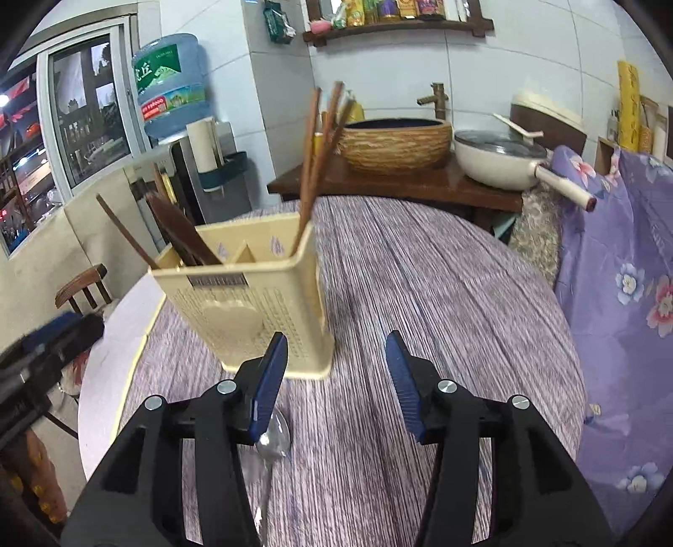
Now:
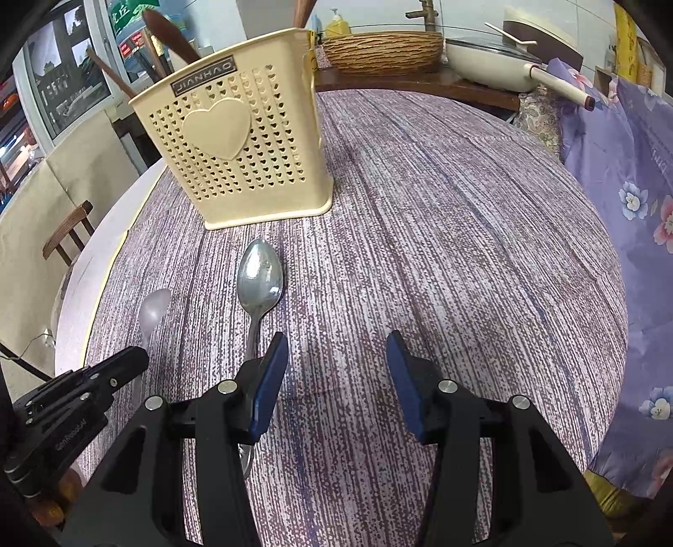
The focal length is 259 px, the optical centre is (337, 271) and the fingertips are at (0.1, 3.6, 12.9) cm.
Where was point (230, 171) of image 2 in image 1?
[245, 343]
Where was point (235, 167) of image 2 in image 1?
[249, 343]
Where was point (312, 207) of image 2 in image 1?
[314, 371]
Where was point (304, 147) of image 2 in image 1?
[307, 337]
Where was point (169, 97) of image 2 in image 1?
[187, 285]
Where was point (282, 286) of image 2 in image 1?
[289, 444]
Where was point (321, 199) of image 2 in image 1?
[322, 364]
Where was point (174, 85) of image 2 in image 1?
[191, 279]
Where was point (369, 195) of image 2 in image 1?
[363, 362]
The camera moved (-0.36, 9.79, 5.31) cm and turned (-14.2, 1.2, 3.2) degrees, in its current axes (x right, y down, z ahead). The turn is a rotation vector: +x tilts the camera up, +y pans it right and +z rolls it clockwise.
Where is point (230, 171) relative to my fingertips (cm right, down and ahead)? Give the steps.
Same point in image 1: (245, 343)
Lens distortion: too large to triangulate
Estimated depth ≈ 18.9 cm
Right of the camera ≈ -8.8 cm
Down from the camera ≈ -8.2 cm
Offset = (right, down, depth) − fingertips = (-8.8, -8.2, 18.9) − (0.1, 3.6, 12.9) = (-8.9, -11.8, 6.0) cm
Is that point where the fingertips would close? no
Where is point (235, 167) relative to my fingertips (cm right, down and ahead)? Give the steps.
Same point in image 1: (249, 343)
Lens distortion: too large to triangulate
Estimated depth ≈ 18.4 cm
Right of the camera ≈ -8.1 cm
Down from the camera ≈ -8.3 cm
Offset = (right, down, depth) − fingertips = (-8.1, -8.3, 18.4) − (0.1, 3.6, 12.9) = (-8.2, -11.9, 5.5) cm
Is that point where the fingertips would close? no
